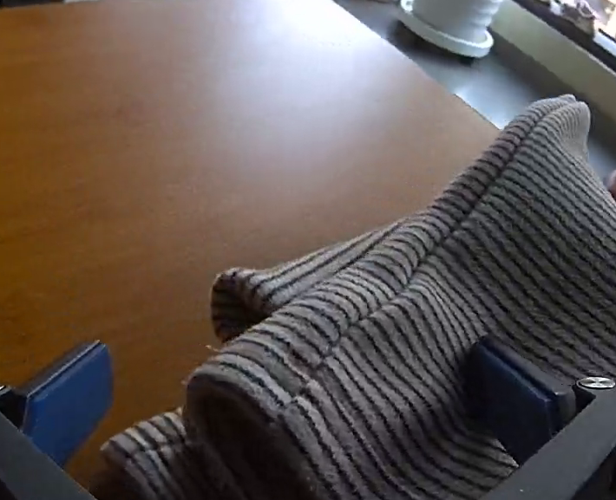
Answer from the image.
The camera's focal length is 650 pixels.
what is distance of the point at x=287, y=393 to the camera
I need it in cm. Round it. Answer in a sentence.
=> The depth of the point at x=287, y=393 is 12 centimeters.
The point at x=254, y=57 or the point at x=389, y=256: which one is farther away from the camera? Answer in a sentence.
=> Of the point at x=254, y=57 and the point at x=389, y=256, the more distant from the viewpoint is the point at x=254, y=57.
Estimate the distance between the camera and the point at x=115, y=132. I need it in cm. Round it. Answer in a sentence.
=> The depth of the point at x=115, y=132 is 26 centimeters.
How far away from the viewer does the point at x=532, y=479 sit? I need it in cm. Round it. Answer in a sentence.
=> The point at x=532, y=479 is at a depth of 8 centimeters.
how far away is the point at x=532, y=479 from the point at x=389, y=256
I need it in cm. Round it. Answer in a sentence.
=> Measured point to point, the point at x=389, y=256 and the point at x=532, y=479 are 8 centimeters apart.
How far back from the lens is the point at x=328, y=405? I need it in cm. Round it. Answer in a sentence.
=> The camera's distance to the point at x=328, y=405 comes out to 12 centimeters.
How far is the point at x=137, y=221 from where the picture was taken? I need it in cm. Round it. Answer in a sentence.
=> In camera coordinates, the point at x=137, y=221 has a depth of 23 centimeters.
